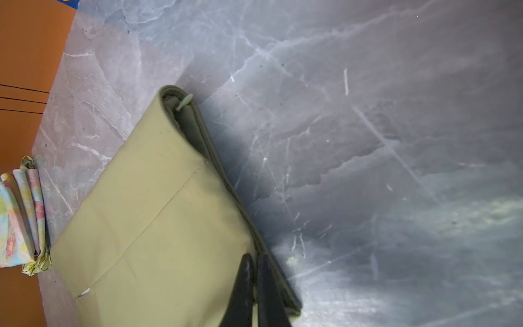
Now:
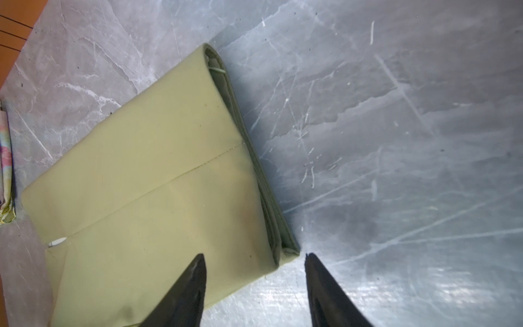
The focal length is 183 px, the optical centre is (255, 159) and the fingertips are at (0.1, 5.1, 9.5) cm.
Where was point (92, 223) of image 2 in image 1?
[106, 270]
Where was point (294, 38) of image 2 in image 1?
[263, 93]
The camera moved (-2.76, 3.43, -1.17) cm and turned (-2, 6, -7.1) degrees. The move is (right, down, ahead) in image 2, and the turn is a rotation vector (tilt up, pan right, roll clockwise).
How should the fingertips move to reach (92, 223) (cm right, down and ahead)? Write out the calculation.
Same point in image 1: (106, 270)
Lens distortion: small, but non-square pixels can throw off triangulation
Estimated depth ≈ 20.6 cm
Right of the camera ≈ -18.4 cm
Down from the camera ≈ 6.7 cm
From the fingertips = (right, down, depth) - fingertips = (-18.4, 6.7, 20.6) - (0.1, 5.1, 9.5) = (-18.5, 1.6, 11.1) cm
Between the fingers? no
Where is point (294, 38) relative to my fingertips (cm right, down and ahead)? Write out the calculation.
Same point in image 1: (263, 93)
Lens distortion: small, but non-square pixels can throw off triangulation
Estimated depth ≈ 12.4 cm
Right of the camera ≈ 2.6 cm
Down from the camera ≈ -7.6 cm
From the fingertips = (right, down, depth) - fingertips = (2.6, -7.6, 12.4) - (0.1, 5.1, 9.5) = (2.5, -12.7, 2.9) cm
Between the fingers? no
